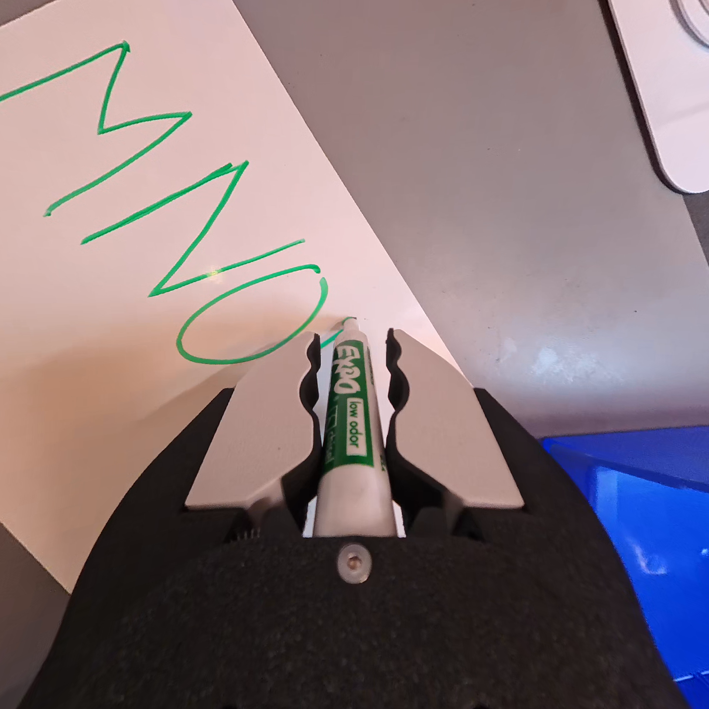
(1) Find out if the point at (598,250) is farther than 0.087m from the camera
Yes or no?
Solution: yes
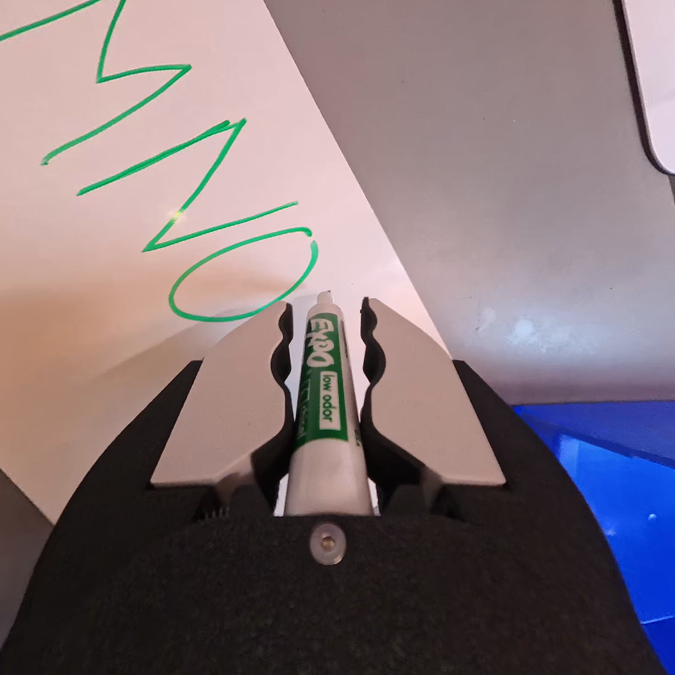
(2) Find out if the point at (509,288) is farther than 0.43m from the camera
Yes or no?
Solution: no
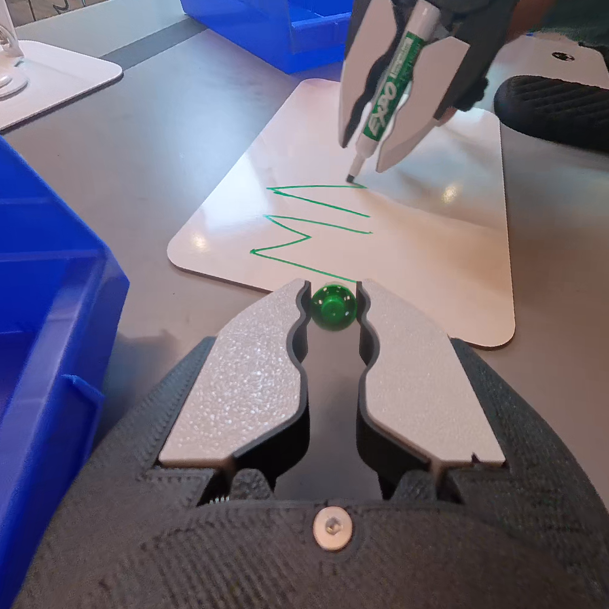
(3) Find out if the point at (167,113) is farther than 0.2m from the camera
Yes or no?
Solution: yes
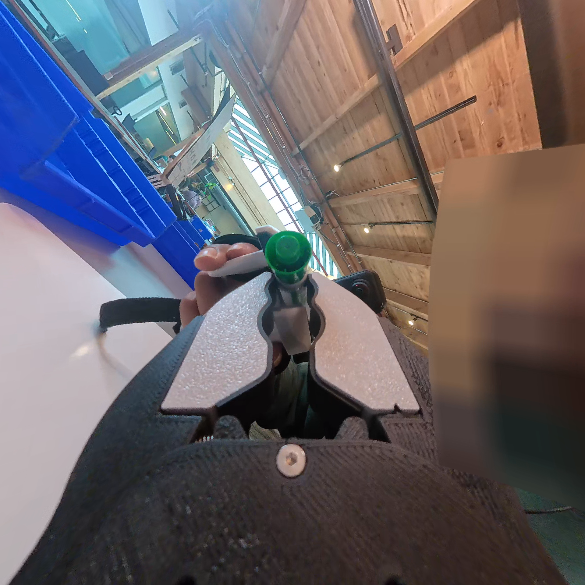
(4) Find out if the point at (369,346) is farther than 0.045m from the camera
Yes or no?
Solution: yes
